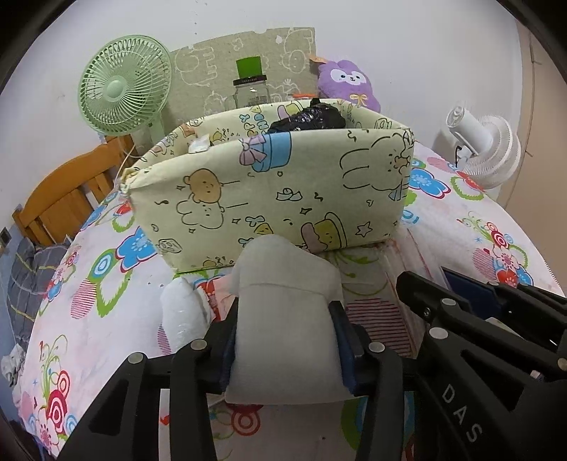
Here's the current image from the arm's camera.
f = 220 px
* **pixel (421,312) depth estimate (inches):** 3.6
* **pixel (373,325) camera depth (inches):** 5.0
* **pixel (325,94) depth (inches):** 16.6
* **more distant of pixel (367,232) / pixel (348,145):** pixel (367,232)
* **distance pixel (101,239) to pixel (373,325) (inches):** 13.9
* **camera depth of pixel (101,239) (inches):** 9.4
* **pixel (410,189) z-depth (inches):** 9.1
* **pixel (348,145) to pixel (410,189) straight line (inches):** 6.9
